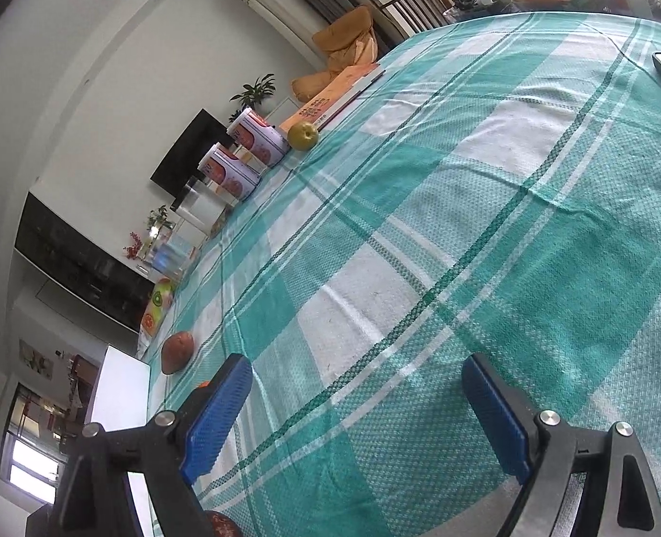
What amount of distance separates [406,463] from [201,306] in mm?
380

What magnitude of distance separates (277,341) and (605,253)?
0.22 meters

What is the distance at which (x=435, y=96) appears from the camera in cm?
26.3

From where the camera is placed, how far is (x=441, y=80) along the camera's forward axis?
0.28m

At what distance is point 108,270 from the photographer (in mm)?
2641

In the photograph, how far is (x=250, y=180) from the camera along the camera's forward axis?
0.54 m

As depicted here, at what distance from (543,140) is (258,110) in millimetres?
2814

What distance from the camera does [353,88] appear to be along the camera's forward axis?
0.44 m

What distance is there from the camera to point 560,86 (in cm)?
14.5

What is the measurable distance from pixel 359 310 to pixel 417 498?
114mm

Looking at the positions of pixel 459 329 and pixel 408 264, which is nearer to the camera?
pixel 459 329

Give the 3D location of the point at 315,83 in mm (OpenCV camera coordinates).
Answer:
(-131, -1277, 1751)

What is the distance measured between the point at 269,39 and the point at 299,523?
10.553 feet

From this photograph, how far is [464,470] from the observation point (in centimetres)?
8.7

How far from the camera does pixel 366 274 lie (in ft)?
0.63

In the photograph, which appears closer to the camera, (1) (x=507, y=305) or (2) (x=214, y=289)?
(1) (x=507, y=305)

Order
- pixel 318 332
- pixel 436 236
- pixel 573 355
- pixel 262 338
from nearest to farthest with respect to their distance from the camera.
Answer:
1. pixel 573 355
2. pixel 436 236
3. pixel 318 332
4. pixel 262 338

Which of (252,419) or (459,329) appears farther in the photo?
(252,419)

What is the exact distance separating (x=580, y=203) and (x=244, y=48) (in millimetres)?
3118

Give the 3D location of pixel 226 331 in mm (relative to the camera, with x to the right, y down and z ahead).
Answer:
(-113, 67, 298)

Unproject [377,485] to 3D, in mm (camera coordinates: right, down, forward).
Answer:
(20, 100, 108)

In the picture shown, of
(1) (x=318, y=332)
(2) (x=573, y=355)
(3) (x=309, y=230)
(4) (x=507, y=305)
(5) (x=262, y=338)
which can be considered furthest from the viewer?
(3) (x=309, y=230)

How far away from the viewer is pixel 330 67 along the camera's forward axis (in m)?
1.89
